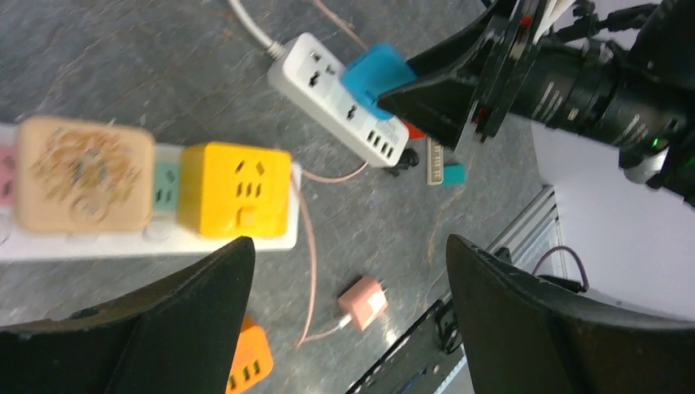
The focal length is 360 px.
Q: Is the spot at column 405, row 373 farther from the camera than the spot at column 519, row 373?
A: Yes
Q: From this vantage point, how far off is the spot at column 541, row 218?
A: 27 inches
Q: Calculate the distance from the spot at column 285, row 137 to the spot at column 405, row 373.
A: 14 inches
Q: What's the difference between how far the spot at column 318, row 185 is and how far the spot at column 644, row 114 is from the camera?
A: 5 inches
